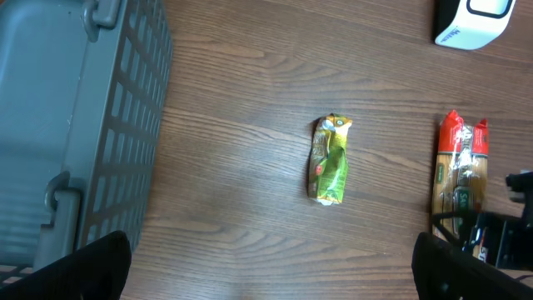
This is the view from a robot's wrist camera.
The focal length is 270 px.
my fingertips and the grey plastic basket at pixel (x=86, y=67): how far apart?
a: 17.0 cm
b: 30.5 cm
a
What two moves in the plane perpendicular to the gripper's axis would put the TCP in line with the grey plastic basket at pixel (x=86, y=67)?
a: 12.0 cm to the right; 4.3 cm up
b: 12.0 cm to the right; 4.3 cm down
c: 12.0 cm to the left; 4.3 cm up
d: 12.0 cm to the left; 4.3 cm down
c
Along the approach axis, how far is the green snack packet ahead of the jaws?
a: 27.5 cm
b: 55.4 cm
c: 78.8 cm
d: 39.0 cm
a
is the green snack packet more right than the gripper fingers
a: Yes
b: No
a
